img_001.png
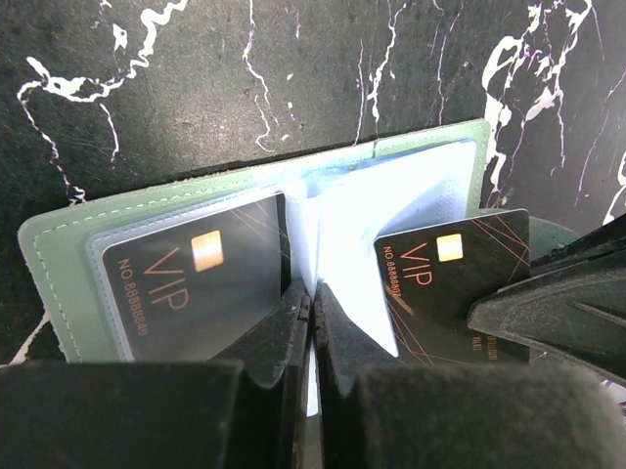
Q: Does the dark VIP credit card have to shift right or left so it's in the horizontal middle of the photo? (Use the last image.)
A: right
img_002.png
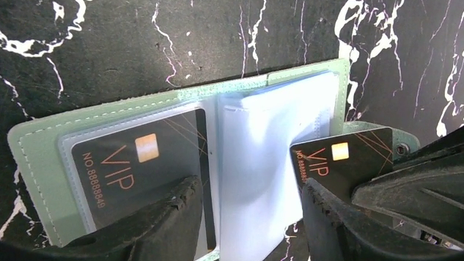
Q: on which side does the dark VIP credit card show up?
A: left
